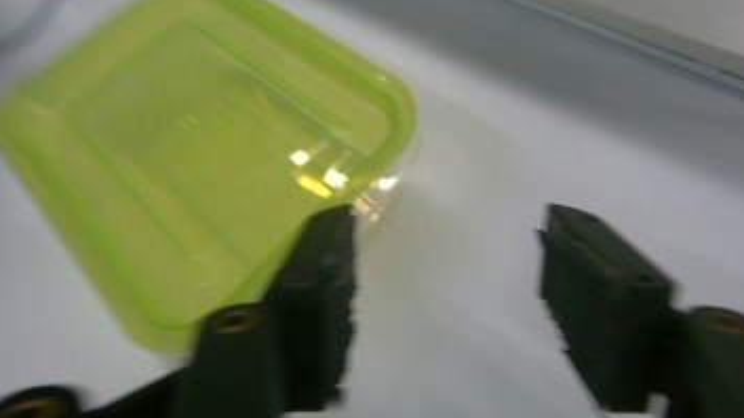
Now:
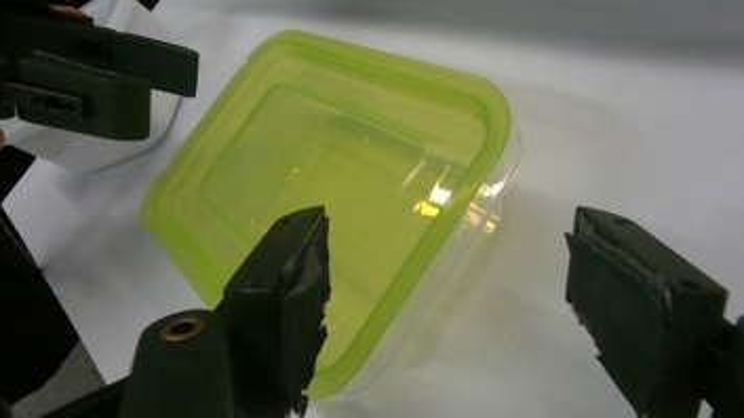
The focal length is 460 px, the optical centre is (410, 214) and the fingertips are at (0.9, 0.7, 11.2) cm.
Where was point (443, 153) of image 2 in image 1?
[346, 138]
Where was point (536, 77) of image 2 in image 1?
[442, 88]
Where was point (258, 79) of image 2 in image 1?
[163, 10]
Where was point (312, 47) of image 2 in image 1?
out of view
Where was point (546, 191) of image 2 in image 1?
[433, 194]
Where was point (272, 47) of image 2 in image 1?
out of view
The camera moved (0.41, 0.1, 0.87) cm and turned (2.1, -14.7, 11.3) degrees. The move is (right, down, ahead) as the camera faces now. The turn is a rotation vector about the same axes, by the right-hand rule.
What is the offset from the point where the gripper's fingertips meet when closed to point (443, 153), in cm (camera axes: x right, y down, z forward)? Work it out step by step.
Match in image 1: (346, 138)
Lens distortion: small
With the camera's turn undone = (346, 138) rotated by (-2.1, 14.7, -11.3) degrees = (452, 158)
Disparity in x = 452 − 443 = 9 px, too small to triangulate
Estimated depth ≈ 19.9 cm
Right of the camera = (x − centre x) × depth ÷ focal length = (443 − 410) × 19.9 ÷ 460 = 1.4 cm
Down from the camera = (y − centre y) × depth ÷ focal length = (153 − 214) × 19.9 ÷ 460 = -2.6 cm
Offset = (right, down, depth) − fingertips = (1.4, -2.6, 19.9) − (0.9, 0.7, 11.2) = (0.5, -3.3, 8.7) cm
Between the fingers? no
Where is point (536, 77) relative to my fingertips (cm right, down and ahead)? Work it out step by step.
Match in image 1: (442, 88)
Lens distortion: small
With the camera's turn undone = (442, 88) rotated by (-2.1, 14.7, -11.3) degrees = (538, 85)
Disparity in y = 85 − 77 = 8 px, too small to triangulate
Estimated depth ≈ 19.6 cm
Right of the camera = (x − centre x) × depth ÷ focal length = (536 − 410) × 19.6 ÷ 460 = 5.4 cm
Down from the camera = (y − centre y) × depth ÷ focal length = (77 − 214) × 19.6 ÷ 460 = -5.8 cm
Offset = (right, down, depth) − fingertips = (5.4, -5.8, 19.6) − (0.9, 0.7, 11.2) = (4.5, -6.5, 8.4) cm
Between the fingers? no
